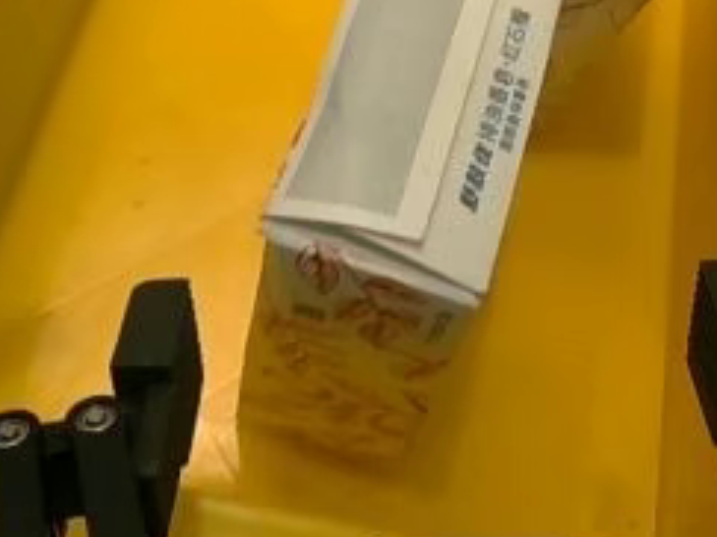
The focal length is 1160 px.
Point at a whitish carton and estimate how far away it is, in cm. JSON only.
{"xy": [388, 208], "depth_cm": 16.0}
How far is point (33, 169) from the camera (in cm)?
27.3
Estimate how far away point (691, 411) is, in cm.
25.3
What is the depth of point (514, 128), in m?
0.173
